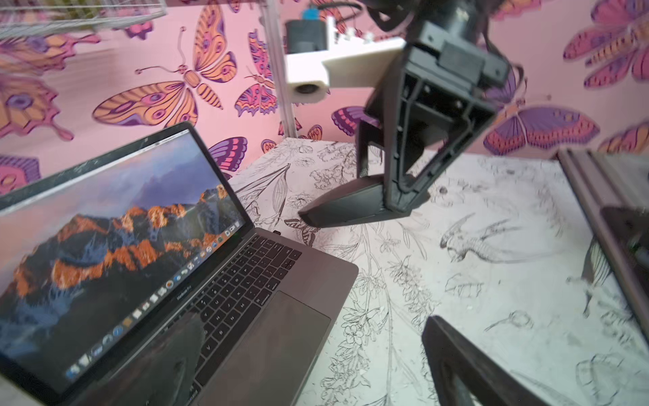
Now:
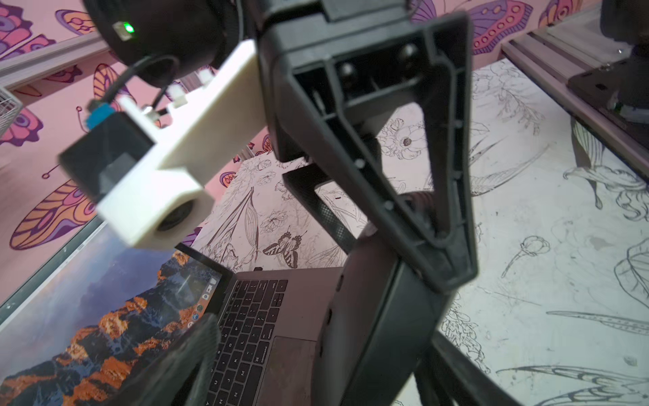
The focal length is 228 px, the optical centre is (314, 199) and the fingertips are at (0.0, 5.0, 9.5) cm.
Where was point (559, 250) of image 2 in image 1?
[539, 332]
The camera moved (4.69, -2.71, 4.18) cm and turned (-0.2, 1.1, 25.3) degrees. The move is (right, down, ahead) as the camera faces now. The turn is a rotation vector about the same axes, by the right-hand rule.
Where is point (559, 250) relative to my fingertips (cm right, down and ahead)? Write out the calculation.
In image 1: (539, 332)
Lens distortion: small, but non-square pixels can throw off triangulation
Estimated depth ≈ 21.1 cm
Right of the camera ≈ 22.8 cm
Down from the camera ≈ 4.5 cm
From the fingertips = (right, down, depth) - fingertips = (22.8, 4.5, 21.1) - (0.0, 5.0, 9.5) = (22.8, -0.5, 11.6) cm
Would closing now pinch that exact spot? no
